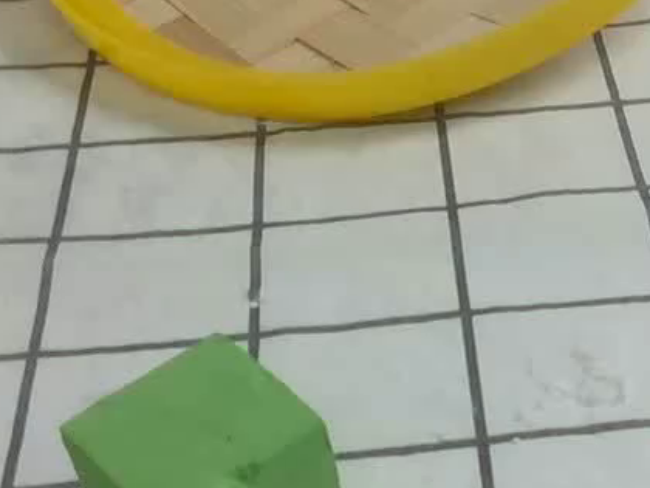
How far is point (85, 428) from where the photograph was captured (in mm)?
241

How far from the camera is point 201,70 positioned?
0.373 meters

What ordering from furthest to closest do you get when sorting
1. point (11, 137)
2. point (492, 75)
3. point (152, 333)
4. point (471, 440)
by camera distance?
1. point (11, 137)
2. point (492, 75)
3. point (152, 333)
4. point (471, 440)

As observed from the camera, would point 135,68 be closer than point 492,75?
No

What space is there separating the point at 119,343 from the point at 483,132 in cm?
10.9

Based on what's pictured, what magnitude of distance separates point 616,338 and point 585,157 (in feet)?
0.217

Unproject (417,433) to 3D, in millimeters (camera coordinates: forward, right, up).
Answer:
(280, 18, -38)

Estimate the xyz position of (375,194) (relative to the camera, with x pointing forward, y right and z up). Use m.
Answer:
(0.344, 0.012, 0.012)

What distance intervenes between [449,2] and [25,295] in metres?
0.142

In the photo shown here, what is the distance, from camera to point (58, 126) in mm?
380

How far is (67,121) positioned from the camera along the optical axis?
1.251 ft

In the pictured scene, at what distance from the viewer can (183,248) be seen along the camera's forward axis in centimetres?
33.4

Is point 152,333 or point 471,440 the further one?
point 152,333

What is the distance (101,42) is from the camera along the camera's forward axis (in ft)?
1.263

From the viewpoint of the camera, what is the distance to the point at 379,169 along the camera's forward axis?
13.84 inches

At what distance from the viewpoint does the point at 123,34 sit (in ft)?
1.268

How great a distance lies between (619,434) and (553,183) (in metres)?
0.084

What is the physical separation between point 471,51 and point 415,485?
0.405 ft

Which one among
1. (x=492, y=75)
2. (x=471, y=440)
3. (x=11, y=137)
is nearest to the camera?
(x=471, y=440)

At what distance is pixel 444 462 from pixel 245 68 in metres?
0.141

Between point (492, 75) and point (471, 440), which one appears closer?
point (471, 440)

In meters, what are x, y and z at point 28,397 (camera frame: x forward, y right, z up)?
(0.301, -0.061, -0.032)

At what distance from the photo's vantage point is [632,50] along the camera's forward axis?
0.382 m
